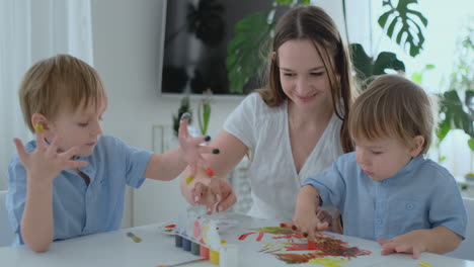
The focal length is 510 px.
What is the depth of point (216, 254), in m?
0.939
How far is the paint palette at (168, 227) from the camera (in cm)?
117.1
